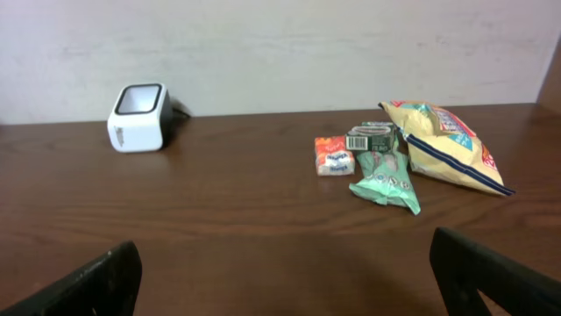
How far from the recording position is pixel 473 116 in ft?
1.872

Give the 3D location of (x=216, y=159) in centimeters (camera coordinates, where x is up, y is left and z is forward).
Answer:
(-0.4, 10.0, 46.8)

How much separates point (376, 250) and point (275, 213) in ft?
0.404

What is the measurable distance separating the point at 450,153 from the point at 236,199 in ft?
0.908

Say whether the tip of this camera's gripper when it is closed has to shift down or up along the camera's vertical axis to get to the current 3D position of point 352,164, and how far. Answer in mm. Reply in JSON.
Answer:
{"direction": "up", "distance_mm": 24}

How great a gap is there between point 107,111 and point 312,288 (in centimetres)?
56.2

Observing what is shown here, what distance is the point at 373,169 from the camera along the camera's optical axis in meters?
0.367

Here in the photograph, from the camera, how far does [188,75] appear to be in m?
0.563

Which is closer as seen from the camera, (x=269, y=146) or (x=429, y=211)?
(x=429, y=211)

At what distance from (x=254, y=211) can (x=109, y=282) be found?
28.7cm

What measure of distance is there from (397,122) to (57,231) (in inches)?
19.70

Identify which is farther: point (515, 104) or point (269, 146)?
point (515, 104)

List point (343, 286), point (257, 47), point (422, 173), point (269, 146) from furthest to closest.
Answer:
point (257, 47), point (269, 146), point (422, 173), point (343, 286)

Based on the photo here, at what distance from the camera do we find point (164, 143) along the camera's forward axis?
497 millimetres

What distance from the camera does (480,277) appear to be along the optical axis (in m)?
0.070

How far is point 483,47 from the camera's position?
21.65 inches

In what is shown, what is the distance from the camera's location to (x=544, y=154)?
1.446ft

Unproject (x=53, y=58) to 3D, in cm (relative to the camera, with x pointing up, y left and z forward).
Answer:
(18.9, 43.4, 54.2)

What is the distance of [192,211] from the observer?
36.1 centimetres

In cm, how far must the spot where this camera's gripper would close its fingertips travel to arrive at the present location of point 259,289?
19.5

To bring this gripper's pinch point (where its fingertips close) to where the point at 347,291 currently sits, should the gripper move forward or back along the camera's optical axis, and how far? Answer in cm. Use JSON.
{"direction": "forward", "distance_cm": 16.6}

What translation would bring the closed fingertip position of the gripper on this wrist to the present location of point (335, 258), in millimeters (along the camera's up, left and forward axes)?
(-70, -59, 197)

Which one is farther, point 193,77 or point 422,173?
point 193,77

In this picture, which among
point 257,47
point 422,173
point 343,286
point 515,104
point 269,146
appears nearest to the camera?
point 343,286

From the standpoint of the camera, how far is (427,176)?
0.404 meters

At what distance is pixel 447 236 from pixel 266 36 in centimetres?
51.3

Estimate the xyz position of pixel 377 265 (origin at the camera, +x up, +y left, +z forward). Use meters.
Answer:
(-0.109, -0.099, 0.283)
